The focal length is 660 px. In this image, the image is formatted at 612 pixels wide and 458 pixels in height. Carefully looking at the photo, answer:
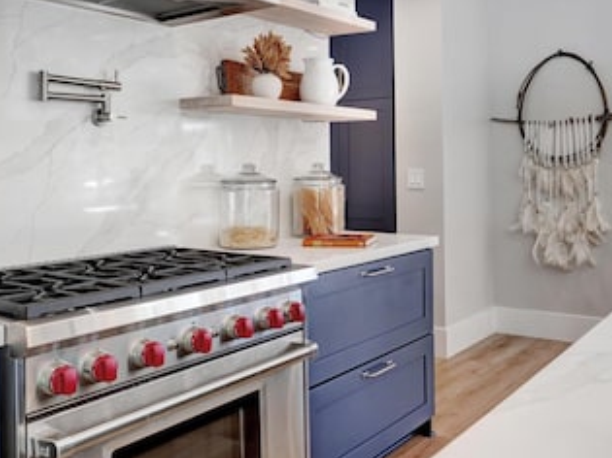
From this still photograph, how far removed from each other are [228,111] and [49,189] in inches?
27.9

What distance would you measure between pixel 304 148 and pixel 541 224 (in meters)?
2.19

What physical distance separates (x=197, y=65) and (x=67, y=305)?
1.29 meters

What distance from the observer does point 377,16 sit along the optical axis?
4395 millimetres

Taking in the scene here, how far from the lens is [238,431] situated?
6.83ft

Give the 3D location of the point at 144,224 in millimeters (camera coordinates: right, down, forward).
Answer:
(-563, -27, 2502)

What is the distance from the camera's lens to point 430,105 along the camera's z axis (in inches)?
163

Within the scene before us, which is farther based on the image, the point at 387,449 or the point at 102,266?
the point at 387,449

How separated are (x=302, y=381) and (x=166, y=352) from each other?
1.86 ft

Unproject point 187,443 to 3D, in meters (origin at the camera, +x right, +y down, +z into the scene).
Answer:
(-0.31, 0.57, 1.94)

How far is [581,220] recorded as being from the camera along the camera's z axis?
4.32 meters

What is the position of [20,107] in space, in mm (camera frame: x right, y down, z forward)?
(-848, -376, 2131)

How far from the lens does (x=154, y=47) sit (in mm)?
2480

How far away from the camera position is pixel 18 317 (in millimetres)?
1579

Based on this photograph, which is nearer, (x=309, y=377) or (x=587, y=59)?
(x=309, y=377)

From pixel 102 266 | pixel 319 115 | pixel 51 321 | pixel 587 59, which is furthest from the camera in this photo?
pixel 587 59

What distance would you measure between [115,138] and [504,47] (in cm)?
323

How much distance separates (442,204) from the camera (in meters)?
4.15

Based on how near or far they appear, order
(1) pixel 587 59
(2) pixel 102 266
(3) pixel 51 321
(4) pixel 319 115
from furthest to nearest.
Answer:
(1) pixel 587 59, (4) pixel 319 115, (2) pixel 102 266, (3) pixel 51 321

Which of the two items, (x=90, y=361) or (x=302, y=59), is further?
(x=302, y=59)

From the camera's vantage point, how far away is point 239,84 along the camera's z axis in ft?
8.71

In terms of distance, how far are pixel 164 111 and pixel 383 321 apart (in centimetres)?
117

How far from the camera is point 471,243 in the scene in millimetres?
4495
